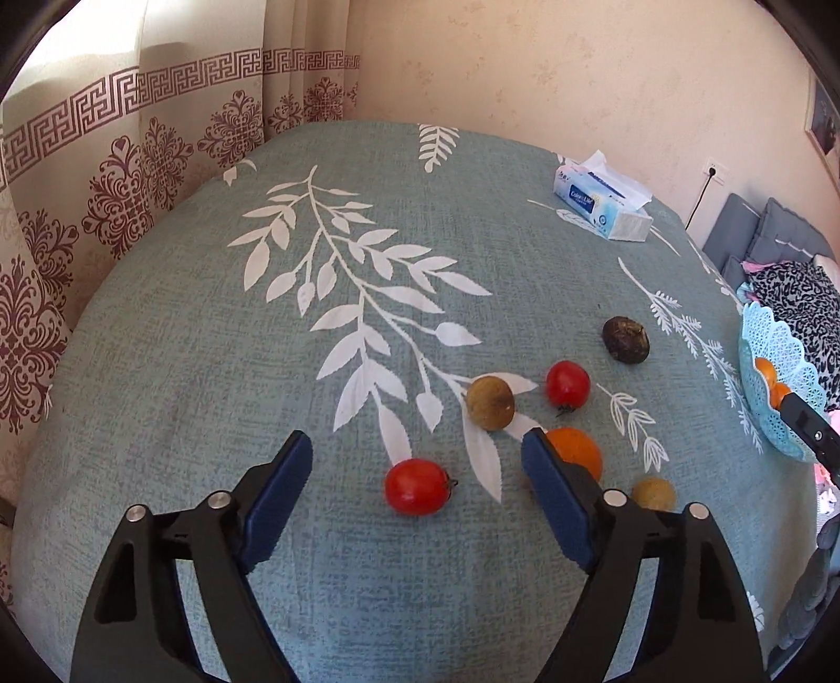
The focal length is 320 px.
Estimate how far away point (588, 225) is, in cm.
34.0
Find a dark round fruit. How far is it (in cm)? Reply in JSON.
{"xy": [626, 339], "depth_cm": 19.9}
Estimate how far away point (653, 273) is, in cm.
30.0
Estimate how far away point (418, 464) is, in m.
0.13
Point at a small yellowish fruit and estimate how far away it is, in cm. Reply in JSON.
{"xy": [652, 493], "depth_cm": 12.7}
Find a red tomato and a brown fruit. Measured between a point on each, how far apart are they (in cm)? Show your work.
Red tomato: pixel (418, 486), depth ≈ 12.0 cm
Brown fruit: pixel (490, 402), depth ≈ 15.2 cm
Offset in the image plane ≈ 4.5 cm
Depth offset = 15.2 - 12.0 = 3.2 cm
Distance = sqrt(offset in the image plane^2 + depth offset^2) = sqrt(4.5^2 + 3.2^2) = 5.5 cm
